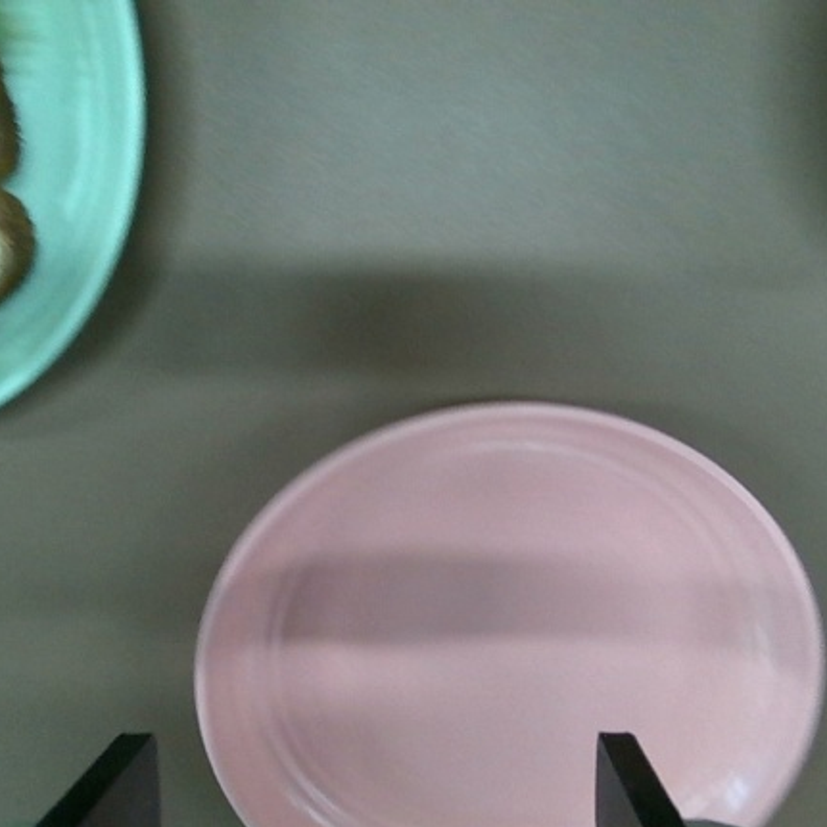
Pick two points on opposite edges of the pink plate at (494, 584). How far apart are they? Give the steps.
Physical span: about 19.7 cm
Opposite edges: (196, 661), (822, 661)
Apparent span = 822 - 196 = 626 px
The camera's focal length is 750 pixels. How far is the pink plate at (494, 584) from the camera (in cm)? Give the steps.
Depth = focal length * physical span / apparent span = 750 * 19.7 / 626 = 23.6 cm
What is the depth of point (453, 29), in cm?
20.1
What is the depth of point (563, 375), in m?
0.23
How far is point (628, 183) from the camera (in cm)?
21.3
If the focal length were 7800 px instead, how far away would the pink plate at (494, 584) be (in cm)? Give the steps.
Depth = focal length * physical span / apparent span = 7800 * 19.7 / 626 = 245.5 cm
